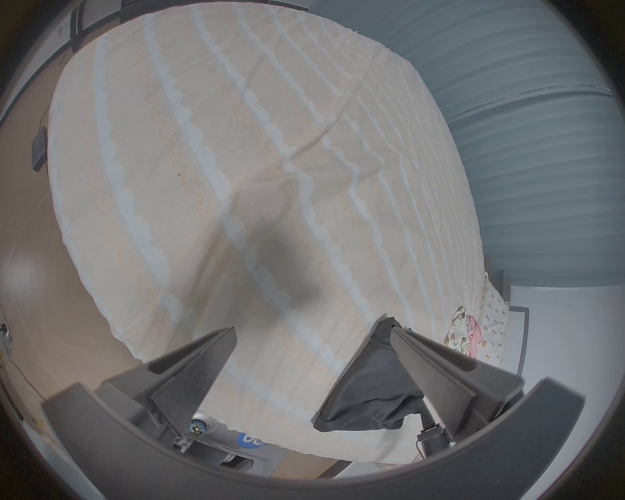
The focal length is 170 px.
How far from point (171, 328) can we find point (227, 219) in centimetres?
10.2

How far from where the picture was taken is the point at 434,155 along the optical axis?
1.376 feet

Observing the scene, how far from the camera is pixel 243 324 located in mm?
136

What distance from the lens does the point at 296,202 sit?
6.63 inches

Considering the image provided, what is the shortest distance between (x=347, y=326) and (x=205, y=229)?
18.8 centimetres

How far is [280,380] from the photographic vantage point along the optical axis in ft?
0.487

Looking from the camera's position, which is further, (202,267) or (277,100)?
(277,100)

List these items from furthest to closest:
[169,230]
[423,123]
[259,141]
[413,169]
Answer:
[423,123]
[413,169]
[259,141]
[169,230]

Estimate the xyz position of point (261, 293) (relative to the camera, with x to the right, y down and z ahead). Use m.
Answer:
(-0.046, 0.039, 0.146)

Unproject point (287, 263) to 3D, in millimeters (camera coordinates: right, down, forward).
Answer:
(-24, 13, 161)

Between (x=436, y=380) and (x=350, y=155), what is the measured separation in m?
0.248

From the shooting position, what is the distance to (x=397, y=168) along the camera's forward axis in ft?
0.908

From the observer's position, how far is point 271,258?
15.3 cm

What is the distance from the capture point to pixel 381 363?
20.1 cm

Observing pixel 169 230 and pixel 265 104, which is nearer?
pixel 169 230

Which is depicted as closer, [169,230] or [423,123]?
[169,230]

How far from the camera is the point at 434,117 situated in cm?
52.8

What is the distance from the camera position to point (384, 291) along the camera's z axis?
0.238 m

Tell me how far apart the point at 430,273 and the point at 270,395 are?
376mm

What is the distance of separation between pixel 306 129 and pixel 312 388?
0.312m

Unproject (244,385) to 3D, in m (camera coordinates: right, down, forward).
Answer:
(-0.065, 0.131, 0.129)

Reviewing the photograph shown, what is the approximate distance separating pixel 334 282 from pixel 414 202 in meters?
0.250

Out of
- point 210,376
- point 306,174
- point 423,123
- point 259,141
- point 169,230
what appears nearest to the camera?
point 210,376
